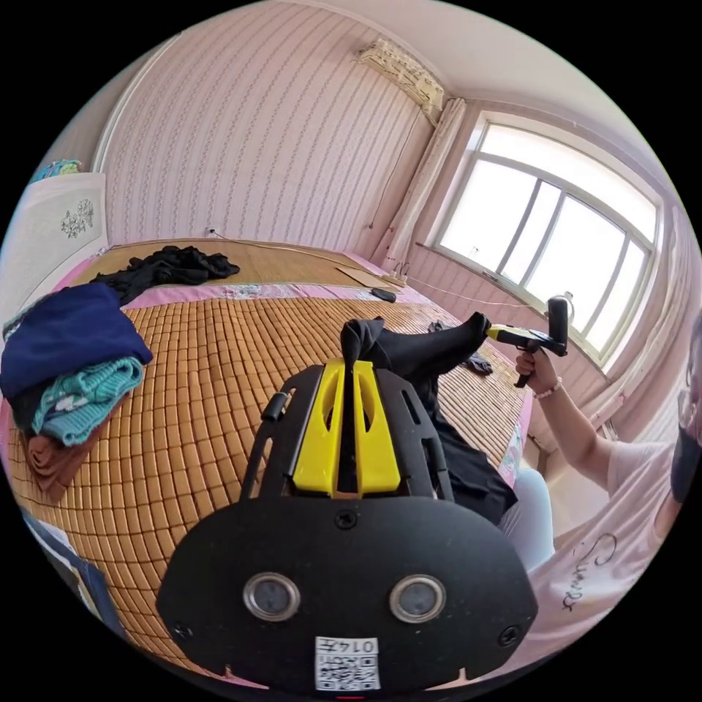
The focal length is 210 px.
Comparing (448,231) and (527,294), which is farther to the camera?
(448,231)

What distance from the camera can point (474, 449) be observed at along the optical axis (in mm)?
451

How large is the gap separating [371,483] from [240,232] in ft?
6.531

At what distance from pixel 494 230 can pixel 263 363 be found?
2.508 meters

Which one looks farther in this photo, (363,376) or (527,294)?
(527,294)

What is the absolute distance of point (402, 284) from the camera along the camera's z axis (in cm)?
163.7

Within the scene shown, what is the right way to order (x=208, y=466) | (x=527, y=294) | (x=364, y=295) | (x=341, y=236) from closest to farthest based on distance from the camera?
(x=208, y=466)
(x=364, y=295)
(x=527, y=294)
(x=341, y=236)

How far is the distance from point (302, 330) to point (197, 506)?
552mm

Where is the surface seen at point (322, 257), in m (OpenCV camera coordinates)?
(-0.245, -0.837, 1.576)

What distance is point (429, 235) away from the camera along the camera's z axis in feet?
6.661

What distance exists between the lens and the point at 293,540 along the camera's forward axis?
40mm

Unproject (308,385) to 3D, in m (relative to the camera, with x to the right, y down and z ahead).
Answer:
(-0.022, 0.013, 0.098)

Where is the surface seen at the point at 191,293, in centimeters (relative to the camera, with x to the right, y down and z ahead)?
(-60.4, -24.3, 61.0)

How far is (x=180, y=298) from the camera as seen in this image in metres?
0.566

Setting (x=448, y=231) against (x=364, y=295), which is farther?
(x=448, y=231)

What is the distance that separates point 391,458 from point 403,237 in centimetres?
247.8

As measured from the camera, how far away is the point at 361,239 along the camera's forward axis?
2.130 m

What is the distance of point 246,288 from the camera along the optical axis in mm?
773

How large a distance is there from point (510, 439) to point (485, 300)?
64.39 inches

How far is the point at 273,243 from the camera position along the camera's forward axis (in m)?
1.572

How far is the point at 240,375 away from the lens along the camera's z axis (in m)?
0.426

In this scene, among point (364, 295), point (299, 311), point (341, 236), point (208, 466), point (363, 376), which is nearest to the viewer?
point (363, 376)

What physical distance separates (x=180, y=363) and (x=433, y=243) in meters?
2.612
